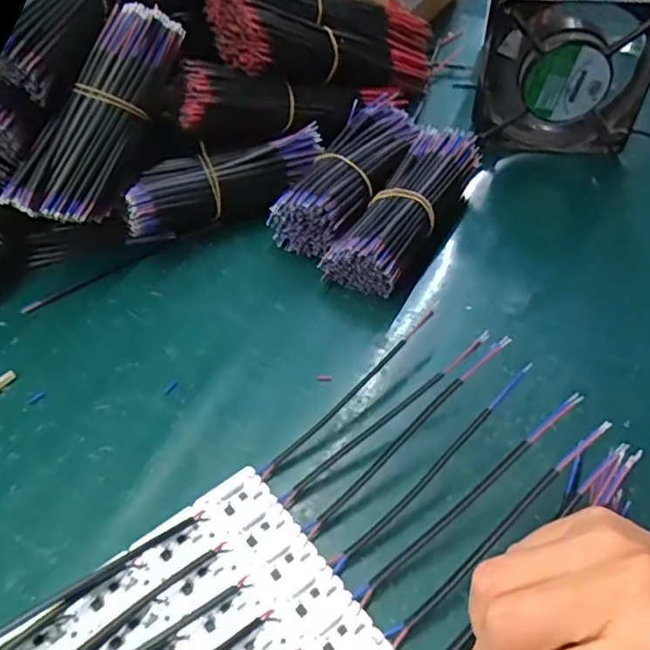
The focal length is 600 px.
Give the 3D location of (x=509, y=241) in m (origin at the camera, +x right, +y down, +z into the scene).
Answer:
(0.133, -0.060, 0.429)

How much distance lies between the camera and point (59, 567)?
28.8 centimetres

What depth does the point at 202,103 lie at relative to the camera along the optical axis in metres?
0.395

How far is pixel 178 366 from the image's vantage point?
1.186 ft

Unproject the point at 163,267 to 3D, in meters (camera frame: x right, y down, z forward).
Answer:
(-0.111, -0.040, 0.414)

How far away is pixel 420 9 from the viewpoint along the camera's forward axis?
2.000 ft

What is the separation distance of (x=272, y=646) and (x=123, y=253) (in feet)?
0.892

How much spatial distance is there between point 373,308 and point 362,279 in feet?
0.067

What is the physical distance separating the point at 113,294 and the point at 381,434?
202mm

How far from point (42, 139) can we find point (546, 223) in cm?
35.2

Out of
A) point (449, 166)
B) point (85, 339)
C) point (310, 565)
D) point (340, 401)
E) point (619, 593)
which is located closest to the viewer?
point (619, 593)

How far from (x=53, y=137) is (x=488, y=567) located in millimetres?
338

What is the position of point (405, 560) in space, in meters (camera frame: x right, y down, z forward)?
(0.039, 0.112, 0.287)

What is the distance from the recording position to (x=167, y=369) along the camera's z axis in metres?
0.360

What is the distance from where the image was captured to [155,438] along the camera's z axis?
33.0 centimetres

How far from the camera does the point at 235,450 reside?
32.5cm

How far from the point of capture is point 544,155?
19.25 inches

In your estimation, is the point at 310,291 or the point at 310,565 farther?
the point at 310,291

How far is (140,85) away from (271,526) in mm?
278

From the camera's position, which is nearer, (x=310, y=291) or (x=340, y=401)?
(x=340, y=401)

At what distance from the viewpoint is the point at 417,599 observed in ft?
0.894

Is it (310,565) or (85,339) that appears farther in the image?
(85,339)

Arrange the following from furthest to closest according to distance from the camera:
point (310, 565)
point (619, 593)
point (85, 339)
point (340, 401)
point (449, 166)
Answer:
1. point (449, 166)
2. point (85, 339)
3. point (340, 401)
4. point (310, 565)
5. point (619, 593)
